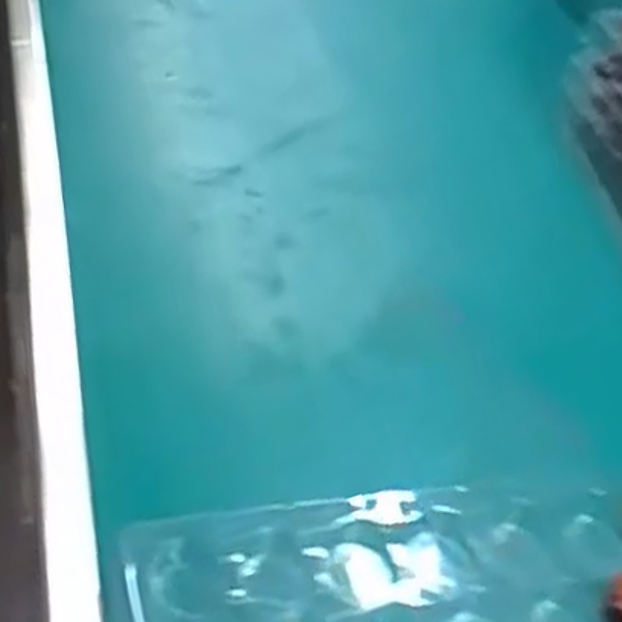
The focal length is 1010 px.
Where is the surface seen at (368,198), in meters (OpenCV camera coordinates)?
(0.033, -0.066, 0.593)

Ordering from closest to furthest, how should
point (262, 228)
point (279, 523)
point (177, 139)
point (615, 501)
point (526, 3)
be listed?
1. point (279, 523)
2. point (615, 501)
3. point (262, 228)
4. point (177, 139)
5. point (526, 3)

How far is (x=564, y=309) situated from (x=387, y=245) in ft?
0.316

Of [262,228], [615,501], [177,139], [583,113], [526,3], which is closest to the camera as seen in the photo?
[615,501]

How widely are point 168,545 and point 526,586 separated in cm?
14.0

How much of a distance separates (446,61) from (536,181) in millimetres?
137

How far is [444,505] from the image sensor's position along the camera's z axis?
1.394 feet

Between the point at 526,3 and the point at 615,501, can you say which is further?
the point at 526,3

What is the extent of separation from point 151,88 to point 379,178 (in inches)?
6.72

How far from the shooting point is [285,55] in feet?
2.302

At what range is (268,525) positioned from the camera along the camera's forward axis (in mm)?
400

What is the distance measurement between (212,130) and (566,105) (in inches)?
9.75

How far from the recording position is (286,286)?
532 millimetres

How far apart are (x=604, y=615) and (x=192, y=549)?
0.509ft

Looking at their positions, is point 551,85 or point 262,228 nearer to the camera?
point 262,228

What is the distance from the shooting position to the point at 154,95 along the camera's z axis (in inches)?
25.86

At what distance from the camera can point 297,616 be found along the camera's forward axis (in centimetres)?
37.8

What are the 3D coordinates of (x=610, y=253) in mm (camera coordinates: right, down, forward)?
(170, -35, 615)

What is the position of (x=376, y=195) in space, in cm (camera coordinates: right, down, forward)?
(3.7, -6.8, 59.6)

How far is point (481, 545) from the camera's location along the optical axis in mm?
427

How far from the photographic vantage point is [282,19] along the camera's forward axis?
751 millimetres

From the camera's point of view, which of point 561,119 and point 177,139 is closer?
point 177,139

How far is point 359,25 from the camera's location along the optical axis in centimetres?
75.2
